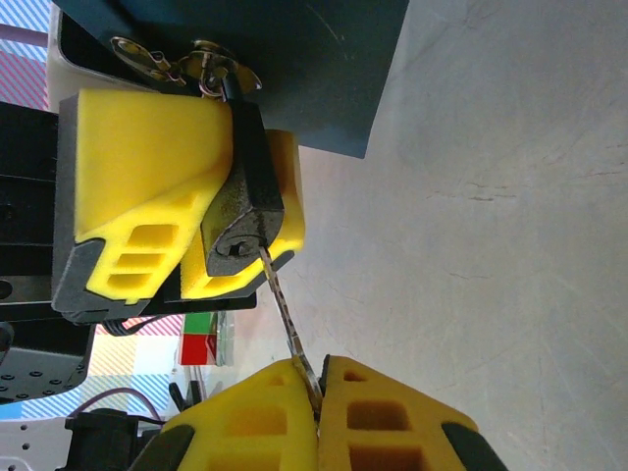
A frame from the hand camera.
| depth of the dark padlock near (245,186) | 7.5 cm |
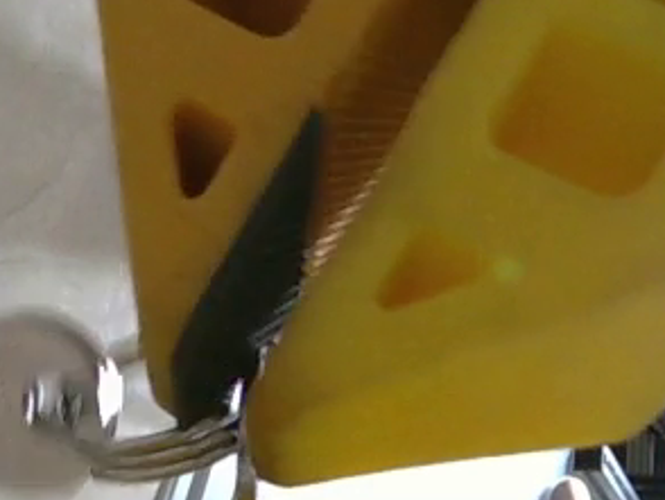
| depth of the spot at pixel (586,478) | 84.8 cm |
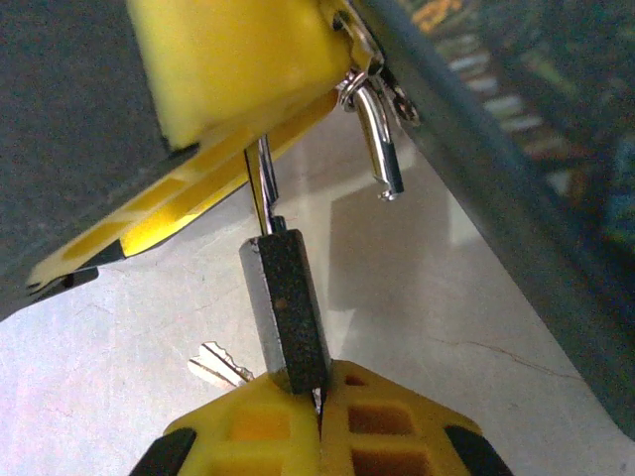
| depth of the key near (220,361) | 12.1 cm |
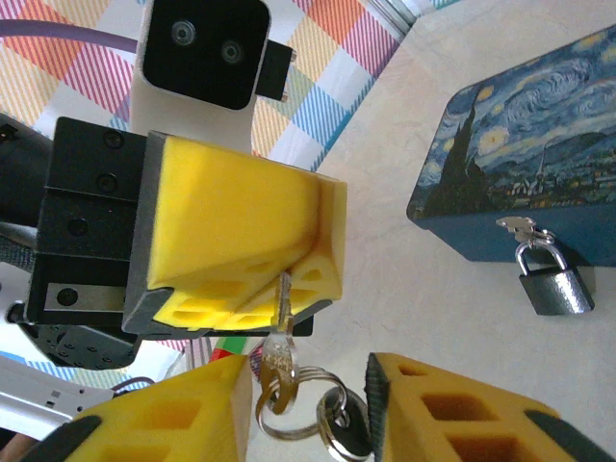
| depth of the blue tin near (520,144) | 23.5 cm |
